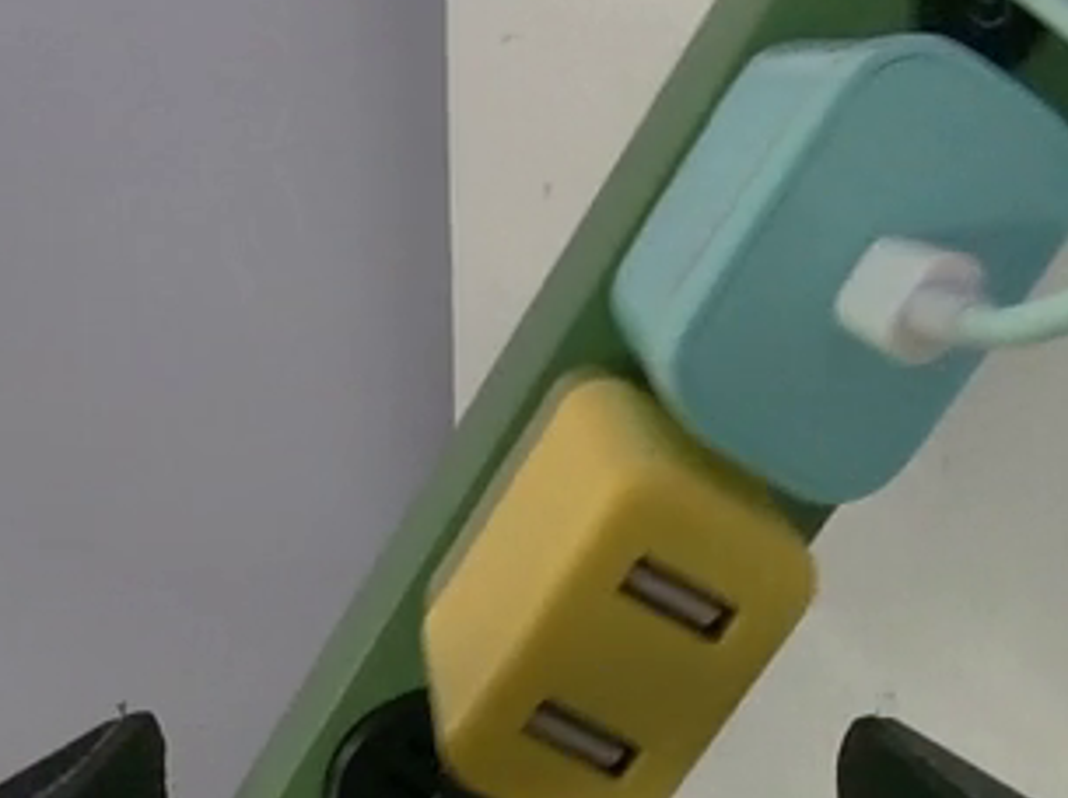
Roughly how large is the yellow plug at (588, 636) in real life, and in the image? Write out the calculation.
Physical span ≈ 4.3 cm
Endpoints: (481, 797), (709, 456)
Span in pixels = √((709 − 481)² + (797 − 456)²) = 410 px
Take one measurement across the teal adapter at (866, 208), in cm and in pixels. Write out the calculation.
Physical span ≈ 4.1 cm
Endpoints: (705, 439), (976, 52)
Span in pixels = √((976 − 705)² + (439 − 52)²) = 472 px
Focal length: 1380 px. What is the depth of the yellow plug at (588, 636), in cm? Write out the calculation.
Depth = focal length × physical span / span in pixels = 1380 × 4.3 / 410 = 14.5 cm
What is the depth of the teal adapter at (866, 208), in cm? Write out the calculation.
Depth = focal length × physical span / span in pixels = 1380 × 4.1 / 472 = 12.0 cm
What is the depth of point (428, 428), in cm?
57.4
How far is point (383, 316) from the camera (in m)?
0.54
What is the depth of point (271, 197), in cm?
50.1
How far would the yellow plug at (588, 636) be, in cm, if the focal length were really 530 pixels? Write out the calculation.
Depth = focal length × physical span / span in pixels = 530 × 4.3 / 410 = 5.6 cm
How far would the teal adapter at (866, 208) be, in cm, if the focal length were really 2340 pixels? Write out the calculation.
Depth = focal length × physical span / span in pixels = 2340 × 4.1 / 472 = 20.3 cm
